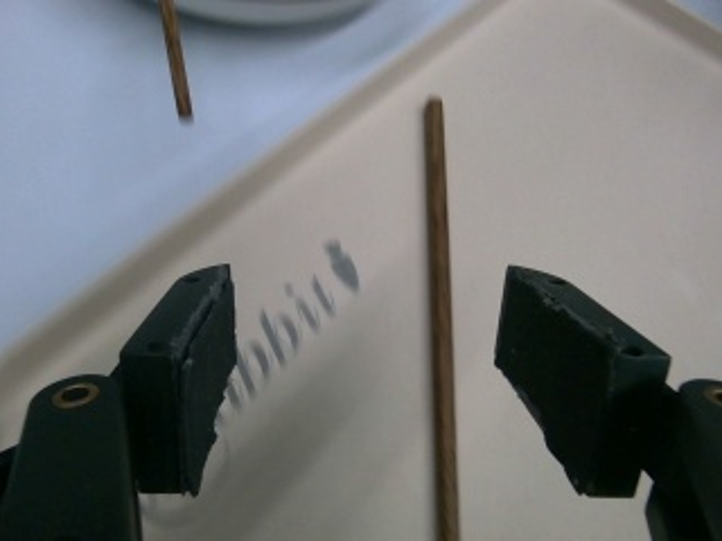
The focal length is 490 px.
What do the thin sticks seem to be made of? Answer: They seem to be made of wood.
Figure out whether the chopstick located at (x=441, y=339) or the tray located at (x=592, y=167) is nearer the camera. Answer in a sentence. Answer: It's the chopstick.
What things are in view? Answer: Two thin brown sticks, a pale tray with grey lettering, part of a white round object, and the dark gripper fingers are in view.
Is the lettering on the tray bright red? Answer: No, it's grey.
